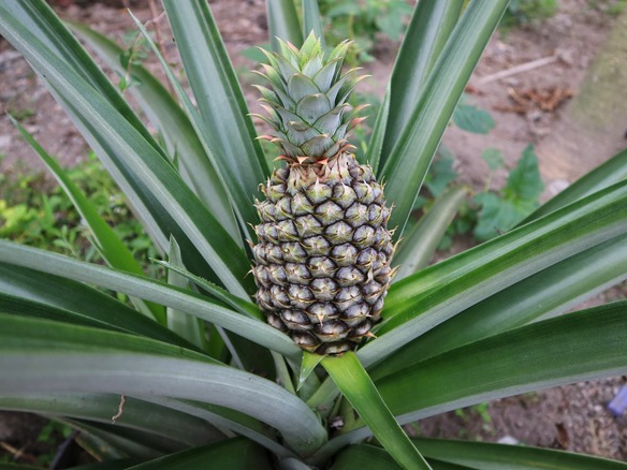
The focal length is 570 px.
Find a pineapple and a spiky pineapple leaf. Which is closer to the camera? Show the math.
Pineapple: at (319, 208), depth ≈ 45.2 cm
Spiky pineapple leaf: at (552, 249), depth ≈ 37.4 cm
Depths: 37.4 < 45.2
Answer: spiky pineapple leaf
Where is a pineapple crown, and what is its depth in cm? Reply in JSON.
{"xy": [308, 101], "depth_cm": 43.0}
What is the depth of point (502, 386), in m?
0.43
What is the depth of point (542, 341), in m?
0.43
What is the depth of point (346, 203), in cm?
45.2
